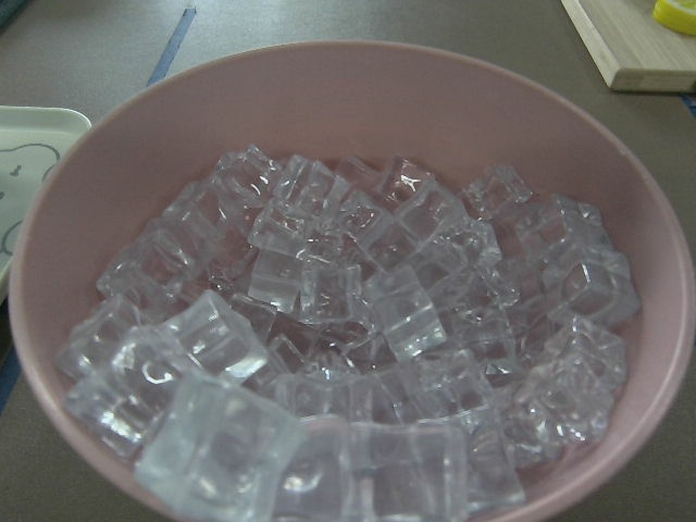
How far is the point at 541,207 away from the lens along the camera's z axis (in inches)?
7.86

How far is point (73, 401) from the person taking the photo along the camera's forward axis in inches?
4.66

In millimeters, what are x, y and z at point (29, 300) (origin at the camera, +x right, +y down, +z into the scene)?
(-87, 10, 137)

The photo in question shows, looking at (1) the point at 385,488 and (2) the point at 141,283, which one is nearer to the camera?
(1) the point at 385,488

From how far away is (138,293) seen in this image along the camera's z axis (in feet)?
0.589

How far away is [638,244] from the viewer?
0.551 feet

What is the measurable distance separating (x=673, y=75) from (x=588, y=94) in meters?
0.062

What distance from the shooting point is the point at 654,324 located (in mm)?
151

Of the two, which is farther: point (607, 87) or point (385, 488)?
point (607, 87)

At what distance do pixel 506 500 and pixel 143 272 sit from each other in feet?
0.468

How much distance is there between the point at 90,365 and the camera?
0.439 ft

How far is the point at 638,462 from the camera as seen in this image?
0.670ft

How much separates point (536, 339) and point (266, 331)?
3.95 inches

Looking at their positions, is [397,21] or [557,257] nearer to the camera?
[557,257]

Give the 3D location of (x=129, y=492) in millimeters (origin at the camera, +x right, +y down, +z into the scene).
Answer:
(-44, 46, 103)

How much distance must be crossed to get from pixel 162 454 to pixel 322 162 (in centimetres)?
17.2

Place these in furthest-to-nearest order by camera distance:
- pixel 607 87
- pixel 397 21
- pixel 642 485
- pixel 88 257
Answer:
1. pixel 397 21
2. pixel 607 87
3. pixel 642 485
4. pixel 88 257

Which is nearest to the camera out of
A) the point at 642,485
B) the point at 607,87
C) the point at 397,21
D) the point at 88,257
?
the point at 88,257

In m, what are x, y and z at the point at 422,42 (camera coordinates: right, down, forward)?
(0.061, -0.183, 0.419)

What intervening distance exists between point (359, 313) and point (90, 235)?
0.332 feet

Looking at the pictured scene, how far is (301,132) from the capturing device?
0.786ft

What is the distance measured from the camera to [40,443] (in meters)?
0.204

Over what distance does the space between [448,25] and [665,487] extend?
0.383 m
